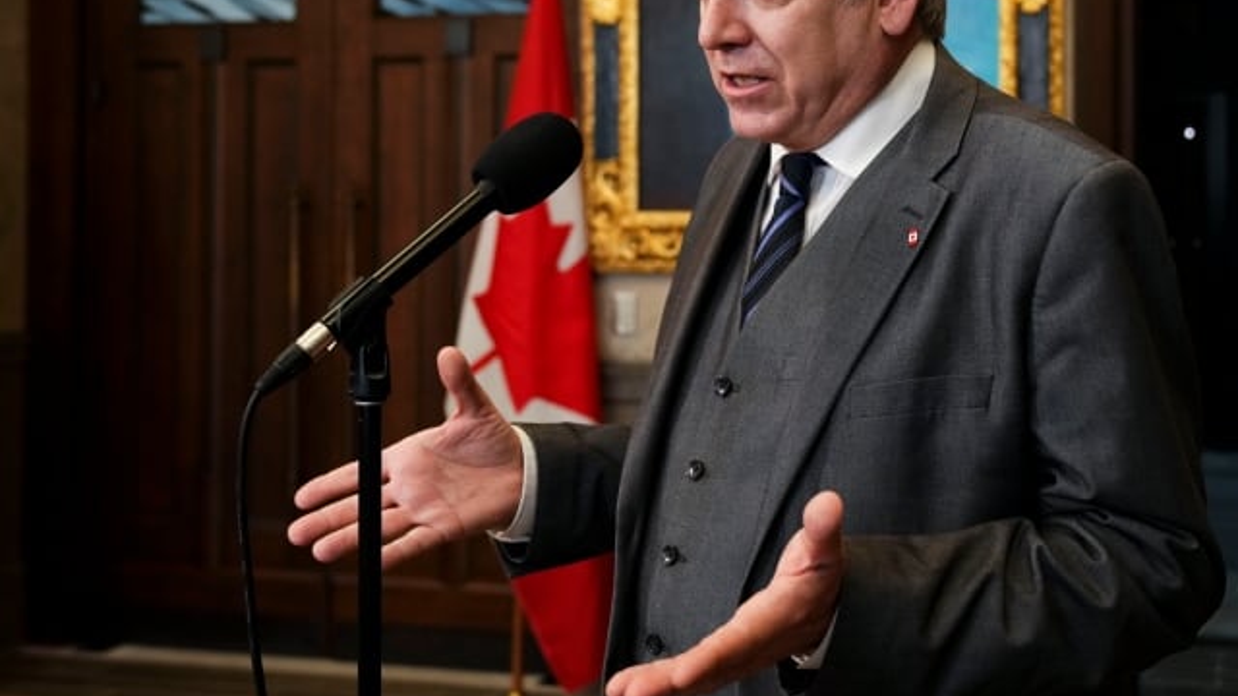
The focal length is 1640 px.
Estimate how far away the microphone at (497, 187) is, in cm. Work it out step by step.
Edges: (261, 397), (548, 111)
True size parallel to the image plane: about 34.7 cm
Size in the image = sqrt((548 - 261)^2 + (397 - 111)^2) = 405 px
Distance from the camera = focal length * true size / size in the image = 1640 * 34.7 / 405 = 140.5 cm
